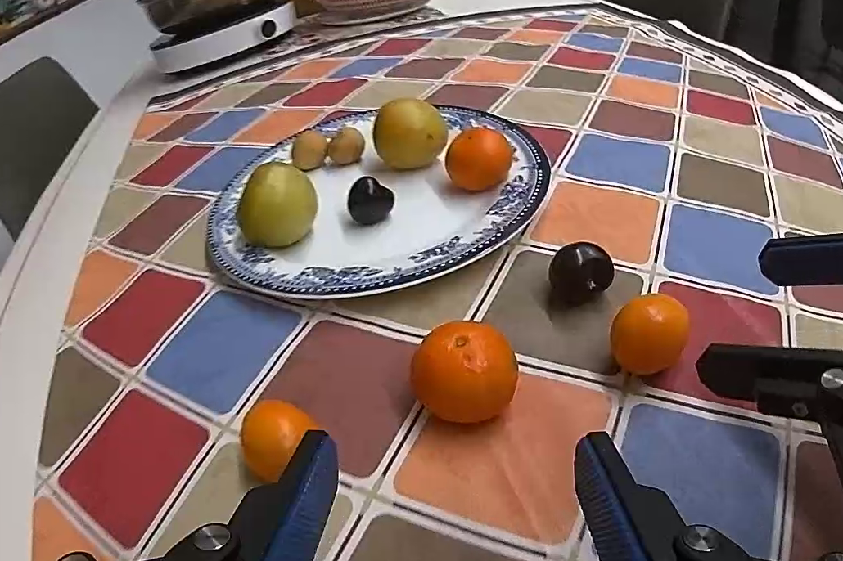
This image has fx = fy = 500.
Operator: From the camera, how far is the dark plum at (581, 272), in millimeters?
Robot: 220 mm
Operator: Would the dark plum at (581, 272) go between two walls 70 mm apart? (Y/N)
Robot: Y
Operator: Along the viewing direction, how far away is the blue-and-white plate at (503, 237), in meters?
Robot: 0.248 m
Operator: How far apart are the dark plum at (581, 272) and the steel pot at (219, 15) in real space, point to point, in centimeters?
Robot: 69.6 cm
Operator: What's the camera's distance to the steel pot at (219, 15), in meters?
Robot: 0.592 m
